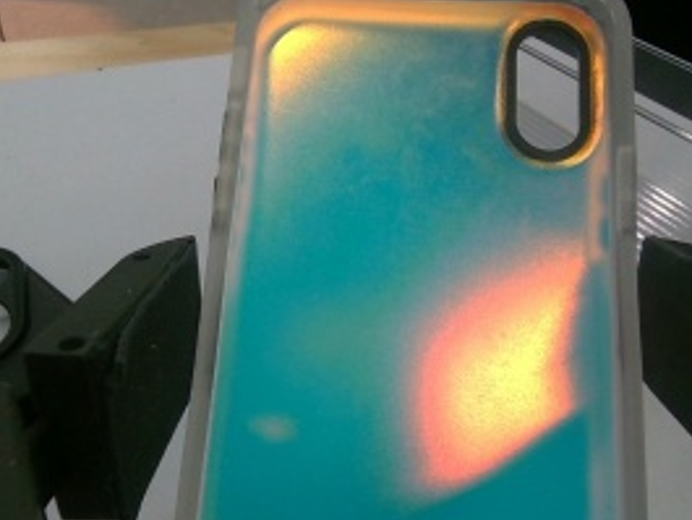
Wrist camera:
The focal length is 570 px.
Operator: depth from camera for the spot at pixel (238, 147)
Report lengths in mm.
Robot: 88 millimeters.
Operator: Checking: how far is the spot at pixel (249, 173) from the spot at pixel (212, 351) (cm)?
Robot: 2.7 centimeters.
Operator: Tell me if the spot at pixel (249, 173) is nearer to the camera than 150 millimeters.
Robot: Yes.
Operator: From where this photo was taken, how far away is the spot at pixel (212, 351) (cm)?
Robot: 8.4 centimeters.
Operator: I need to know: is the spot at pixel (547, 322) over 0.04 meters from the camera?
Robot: Yes.
